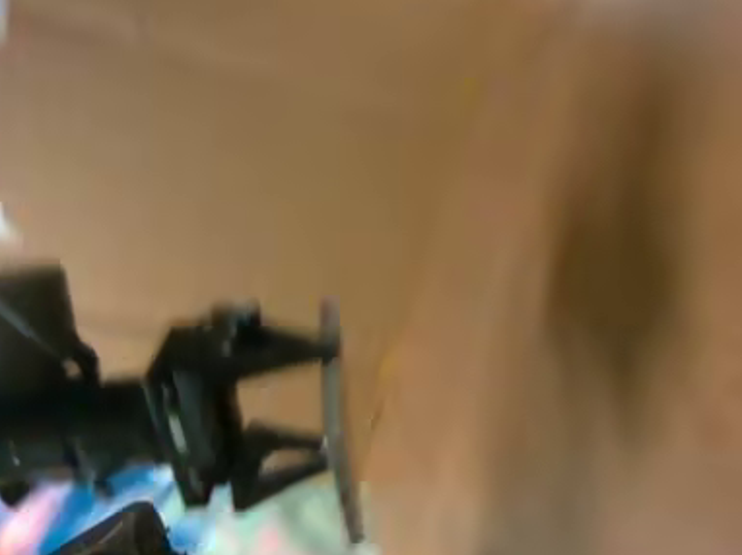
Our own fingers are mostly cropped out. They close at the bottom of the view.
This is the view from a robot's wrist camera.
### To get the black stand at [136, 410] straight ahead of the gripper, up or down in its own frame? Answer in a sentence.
Move down.

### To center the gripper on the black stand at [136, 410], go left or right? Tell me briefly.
Easy: left.

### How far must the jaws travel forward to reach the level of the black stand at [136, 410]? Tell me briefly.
8.6 in.

